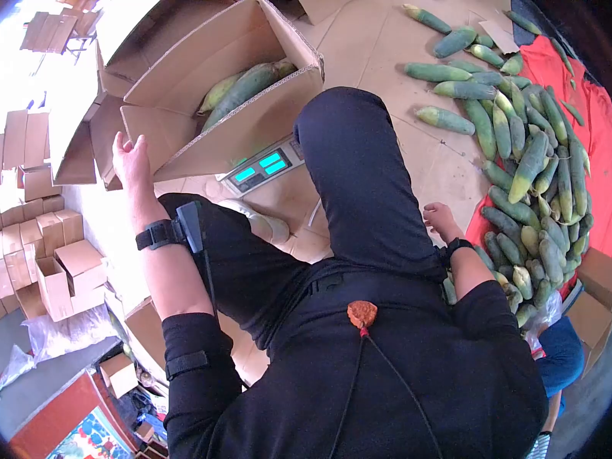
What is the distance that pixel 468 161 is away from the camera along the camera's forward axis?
0.61 metres

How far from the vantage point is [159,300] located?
263mm

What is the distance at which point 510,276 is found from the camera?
0.56 metres

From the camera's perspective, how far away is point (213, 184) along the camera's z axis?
749mm

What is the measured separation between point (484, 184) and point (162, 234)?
0.88m

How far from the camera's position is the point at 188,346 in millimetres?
225

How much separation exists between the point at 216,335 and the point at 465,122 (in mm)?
795

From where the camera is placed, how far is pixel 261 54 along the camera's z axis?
1.498ft

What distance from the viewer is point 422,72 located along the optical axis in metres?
0.52

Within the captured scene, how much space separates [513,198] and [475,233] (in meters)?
0.18

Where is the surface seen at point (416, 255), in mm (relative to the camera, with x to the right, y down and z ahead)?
(168, 39, 327)

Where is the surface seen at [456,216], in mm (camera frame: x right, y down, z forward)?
(487, -40, 649)

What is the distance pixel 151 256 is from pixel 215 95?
400mm

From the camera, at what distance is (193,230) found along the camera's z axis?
296 millimetres

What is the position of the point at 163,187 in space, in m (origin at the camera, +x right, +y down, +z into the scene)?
(-0.495, -0.145, 0.704)

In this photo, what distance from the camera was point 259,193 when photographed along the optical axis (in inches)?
28.29
